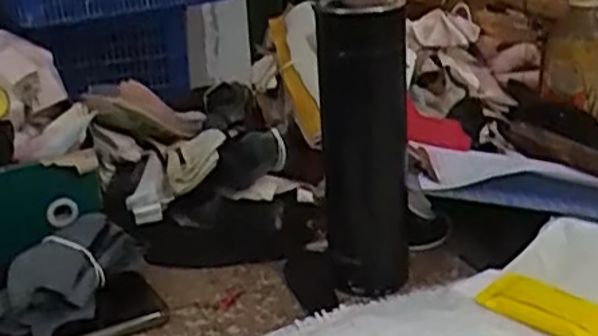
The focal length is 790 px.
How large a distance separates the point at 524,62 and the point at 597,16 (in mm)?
96

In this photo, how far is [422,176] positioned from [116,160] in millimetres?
308

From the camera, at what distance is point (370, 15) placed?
1.855 ft

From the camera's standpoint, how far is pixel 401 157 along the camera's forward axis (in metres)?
0.630

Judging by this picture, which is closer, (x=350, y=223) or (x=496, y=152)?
(x=350, y=223)

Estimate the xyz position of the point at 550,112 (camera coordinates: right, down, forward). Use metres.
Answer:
(0.266, -0.059, 0.837)

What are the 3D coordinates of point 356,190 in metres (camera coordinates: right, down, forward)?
(0.046, 0.018, 0.628)

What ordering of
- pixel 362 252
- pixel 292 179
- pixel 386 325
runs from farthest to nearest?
1. pixel 292 179
2. pixel 362 252
3. pixel 386 325

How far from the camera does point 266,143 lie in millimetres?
768

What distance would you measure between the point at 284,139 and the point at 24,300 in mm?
326

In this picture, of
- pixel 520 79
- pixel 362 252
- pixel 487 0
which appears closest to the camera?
pixel 362 252

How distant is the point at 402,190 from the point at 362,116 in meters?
0.071

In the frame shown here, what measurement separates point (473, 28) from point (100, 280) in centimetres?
53.9

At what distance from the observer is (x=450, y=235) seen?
28.24 inches

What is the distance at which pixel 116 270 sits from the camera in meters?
0.634

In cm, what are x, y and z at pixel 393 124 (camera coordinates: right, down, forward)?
(7.3, -3.4, 60.9)

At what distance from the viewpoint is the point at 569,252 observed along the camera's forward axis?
63.0 centimetres

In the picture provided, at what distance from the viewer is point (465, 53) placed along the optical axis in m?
0.921

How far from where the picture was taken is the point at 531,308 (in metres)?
0.578

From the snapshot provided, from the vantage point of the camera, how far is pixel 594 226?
63.5 cm

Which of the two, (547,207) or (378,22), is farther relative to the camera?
(547,207)

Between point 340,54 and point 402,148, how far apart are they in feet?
0.336
